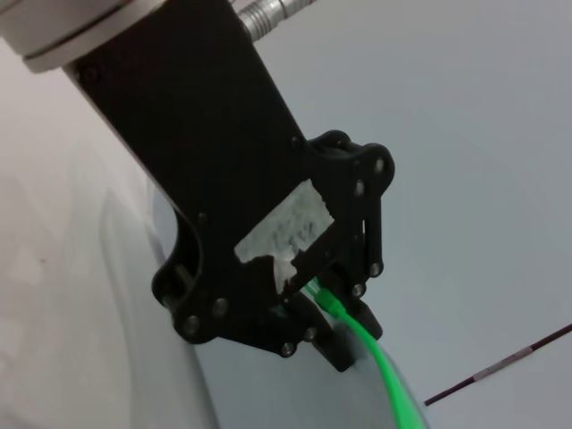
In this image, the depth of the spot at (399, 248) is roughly 42.5 cm.
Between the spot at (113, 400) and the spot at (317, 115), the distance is 28.2 cm.
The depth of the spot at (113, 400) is 29.8 cm.
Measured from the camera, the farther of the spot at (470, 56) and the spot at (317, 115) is the spot at (317, 115).
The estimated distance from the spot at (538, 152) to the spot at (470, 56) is 8.5 cm.
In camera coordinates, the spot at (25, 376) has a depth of 26.7 cm.
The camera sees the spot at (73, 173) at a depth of 37.9 cm.
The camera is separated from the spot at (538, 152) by 37.2 cm.
